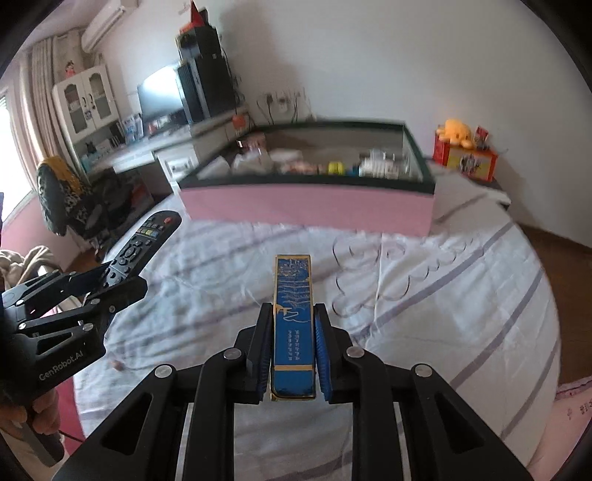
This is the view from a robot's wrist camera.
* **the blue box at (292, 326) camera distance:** 3.9 inches
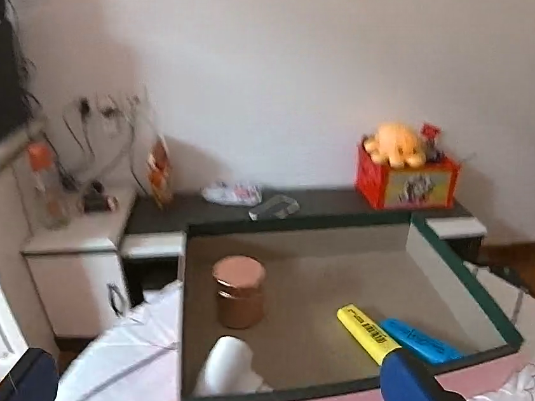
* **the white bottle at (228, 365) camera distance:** 10.1 inches
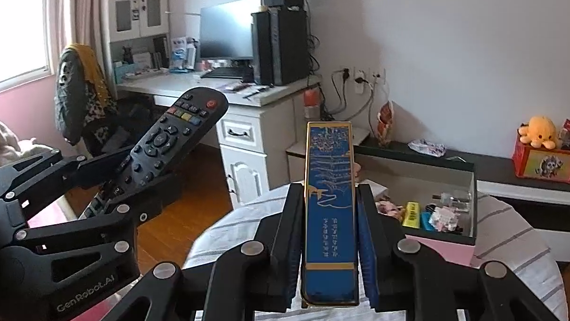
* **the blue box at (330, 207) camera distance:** 3.9 inches
